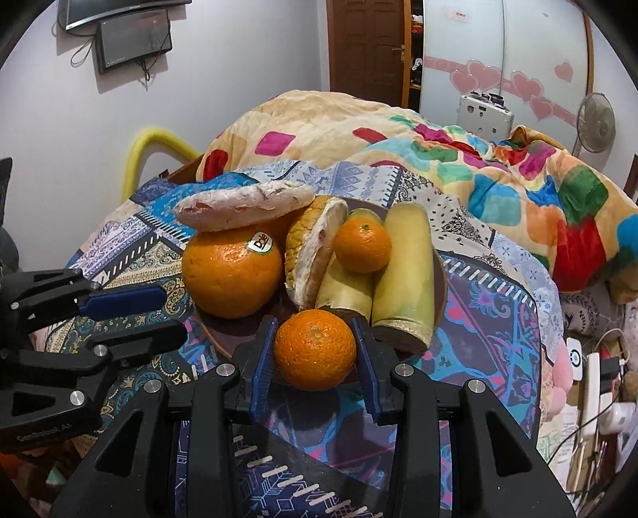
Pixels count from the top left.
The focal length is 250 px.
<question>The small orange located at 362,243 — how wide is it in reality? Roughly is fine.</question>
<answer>That'd be about 0.03 metres.</answer>
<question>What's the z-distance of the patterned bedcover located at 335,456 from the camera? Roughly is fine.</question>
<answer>That's 0.10 metres.</answer>
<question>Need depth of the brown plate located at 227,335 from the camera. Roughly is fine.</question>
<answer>It's roughly 0.14 metres from the lens.</answer>
